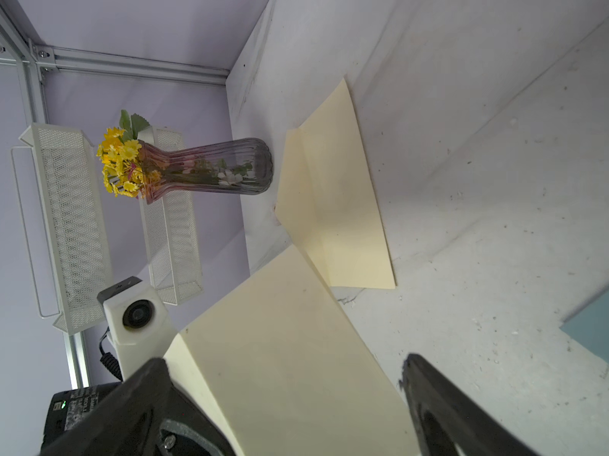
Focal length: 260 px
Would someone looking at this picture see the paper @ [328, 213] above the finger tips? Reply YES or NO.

YES

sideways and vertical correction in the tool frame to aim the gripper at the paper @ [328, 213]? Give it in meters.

right: 0.061 m, down: 0.057 m

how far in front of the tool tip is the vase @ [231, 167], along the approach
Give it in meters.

0.390 m

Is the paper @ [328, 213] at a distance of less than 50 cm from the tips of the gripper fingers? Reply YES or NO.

YES

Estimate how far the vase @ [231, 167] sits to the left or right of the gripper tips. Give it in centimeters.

left: 9.4 cm

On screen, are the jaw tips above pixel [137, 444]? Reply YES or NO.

YES

